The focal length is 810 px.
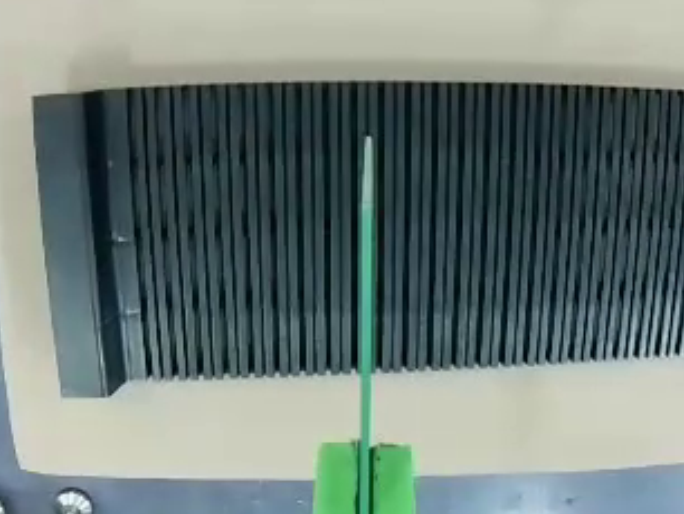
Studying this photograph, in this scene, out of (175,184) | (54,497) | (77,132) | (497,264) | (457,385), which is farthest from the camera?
(54,497)

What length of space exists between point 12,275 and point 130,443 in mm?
137

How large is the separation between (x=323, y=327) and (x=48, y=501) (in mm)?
1252

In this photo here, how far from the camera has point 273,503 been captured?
1548 millimetres

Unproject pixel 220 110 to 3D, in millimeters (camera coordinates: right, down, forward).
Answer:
(-69, -83, 444)

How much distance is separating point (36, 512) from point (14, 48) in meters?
1.31

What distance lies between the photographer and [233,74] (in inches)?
18.15

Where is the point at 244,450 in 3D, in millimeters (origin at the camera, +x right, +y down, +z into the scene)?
(-65, 129, 522)

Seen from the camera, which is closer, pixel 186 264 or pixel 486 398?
pixel 186 264

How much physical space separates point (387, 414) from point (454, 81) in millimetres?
221

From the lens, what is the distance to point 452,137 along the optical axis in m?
0.46

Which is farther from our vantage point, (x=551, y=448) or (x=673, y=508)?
(x=673, y=508)

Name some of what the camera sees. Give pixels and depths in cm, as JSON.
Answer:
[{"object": "board", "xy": [405, 278], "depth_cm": 48.1}]

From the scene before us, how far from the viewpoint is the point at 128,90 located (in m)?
0.44

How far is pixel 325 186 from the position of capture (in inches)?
18.09

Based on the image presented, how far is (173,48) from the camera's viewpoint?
453 millimetres

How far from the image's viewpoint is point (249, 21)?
1.489 feet

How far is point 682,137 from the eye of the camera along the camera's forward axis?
47.1 cm
